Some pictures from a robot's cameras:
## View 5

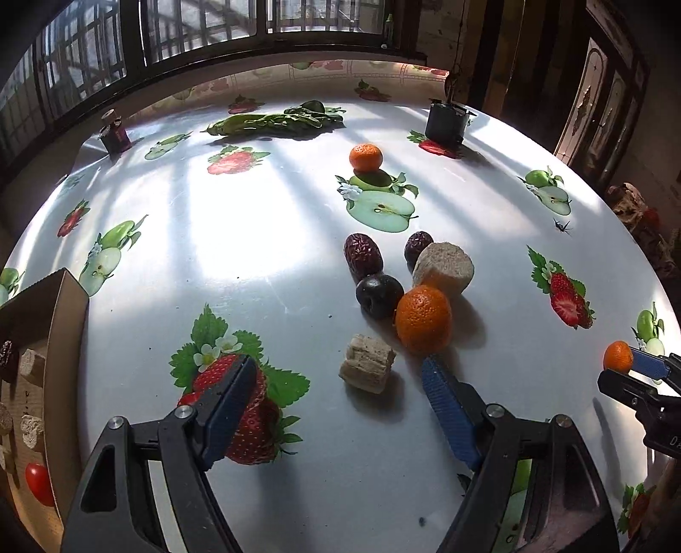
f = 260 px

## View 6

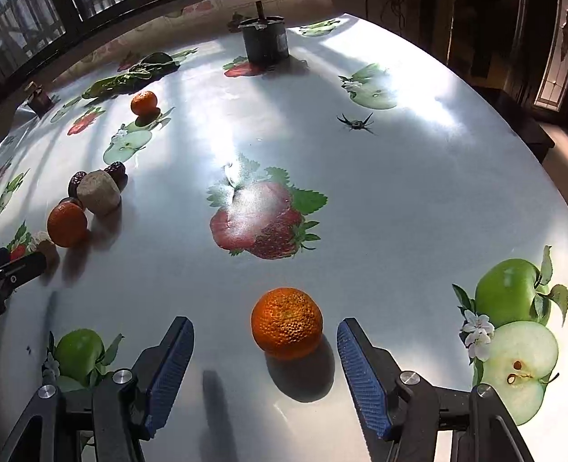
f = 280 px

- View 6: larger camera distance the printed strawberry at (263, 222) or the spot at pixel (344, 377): the printed strawberry at (263, 222)
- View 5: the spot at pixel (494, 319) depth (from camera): 5.9 inches
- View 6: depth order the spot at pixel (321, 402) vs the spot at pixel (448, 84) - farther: the spot at pixel (448, 84)
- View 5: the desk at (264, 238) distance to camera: 7.1 inches
